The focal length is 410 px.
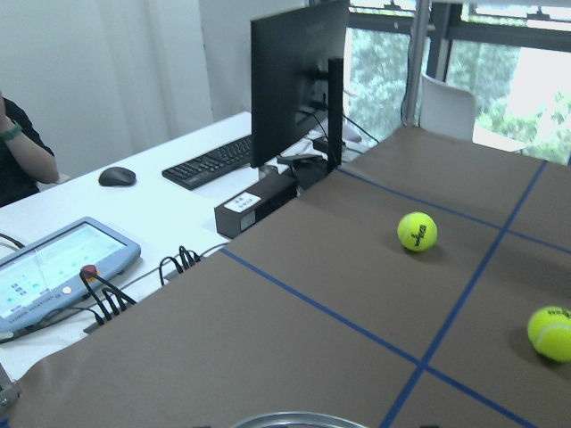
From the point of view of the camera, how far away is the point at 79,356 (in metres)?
0.568

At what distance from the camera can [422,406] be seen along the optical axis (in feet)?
1.666

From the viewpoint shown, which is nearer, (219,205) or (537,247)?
(537,247)

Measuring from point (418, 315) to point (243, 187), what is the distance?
670 millimetres

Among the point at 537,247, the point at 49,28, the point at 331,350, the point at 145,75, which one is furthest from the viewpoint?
the point at 145,75

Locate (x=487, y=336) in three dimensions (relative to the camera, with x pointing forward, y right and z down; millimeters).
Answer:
(598, 292, 175)

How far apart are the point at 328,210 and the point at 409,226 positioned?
190 mm

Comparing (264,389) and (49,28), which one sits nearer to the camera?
(264,389)

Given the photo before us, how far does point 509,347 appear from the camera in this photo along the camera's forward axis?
581mm

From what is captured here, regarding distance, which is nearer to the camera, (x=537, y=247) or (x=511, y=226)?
(x=537, y=247)

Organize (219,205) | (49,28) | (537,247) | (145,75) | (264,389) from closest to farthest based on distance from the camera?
1. (264,389)
2. (537,247)
3. (219,205)
4. (49,28)
5. (145,75)

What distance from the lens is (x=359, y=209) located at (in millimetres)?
883

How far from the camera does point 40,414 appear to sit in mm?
498

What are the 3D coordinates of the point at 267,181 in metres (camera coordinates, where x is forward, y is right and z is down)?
(1.064, -0.047, -0.088)

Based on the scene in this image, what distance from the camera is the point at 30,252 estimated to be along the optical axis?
88.2cm

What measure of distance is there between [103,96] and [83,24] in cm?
40.1

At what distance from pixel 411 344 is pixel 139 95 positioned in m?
2.309

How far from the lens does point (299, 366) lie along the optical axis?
0.556m

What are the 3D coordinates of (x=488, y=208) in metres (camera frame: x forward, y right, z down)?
(0.888, 0.435, -0.016)

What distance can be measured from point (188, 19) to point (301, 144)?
3.858ft

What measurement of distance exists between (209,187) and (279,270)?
52.7 centimetres

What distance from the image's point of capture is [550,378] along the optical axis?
0.538 m

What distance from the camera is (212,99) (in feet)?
7.492
